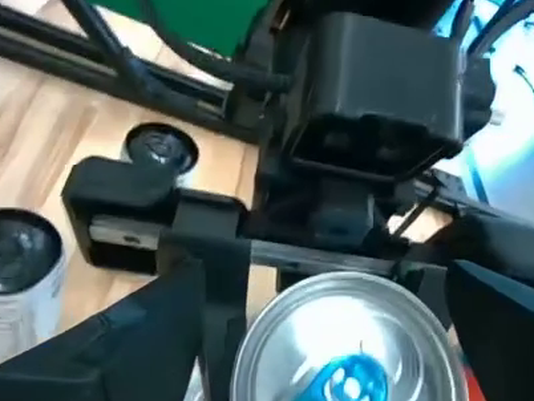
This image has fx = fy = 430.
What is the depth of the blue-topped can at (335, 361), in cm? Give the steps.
Physical size ≈ 5.0 cm
Opposite edges: (237, 361), (458, 361)
Apparent size = 458 − 237 = 221 px
Distance = focal length × physical size ÷ apparent size = 430 × 5.0 ÷ 221 = 9.7 cm
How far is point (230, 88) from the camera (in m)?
0.634
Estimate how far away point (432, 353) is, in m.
0.099
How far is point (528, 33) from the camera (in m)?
4.645
